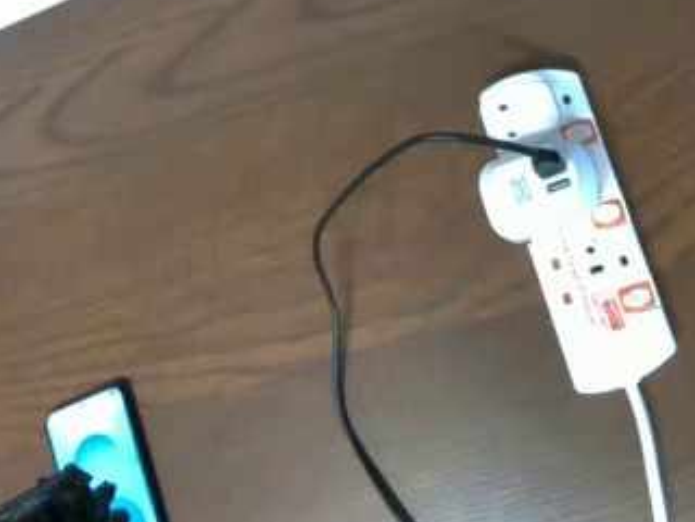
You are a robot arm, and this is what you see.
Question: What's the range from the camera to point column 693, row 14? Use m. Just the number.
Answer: 0.436

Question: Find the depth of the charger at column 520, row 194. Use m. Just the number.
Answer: 0.406

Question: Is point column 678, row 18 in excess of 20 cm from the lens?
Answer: Yes

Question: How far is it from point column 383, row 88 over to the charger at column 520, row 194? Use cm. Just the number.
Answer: 15.3

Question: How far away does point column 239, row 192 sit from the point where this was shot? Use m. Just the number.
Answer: 0.540

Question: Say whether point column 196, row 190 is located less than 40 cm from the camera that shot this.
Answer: No

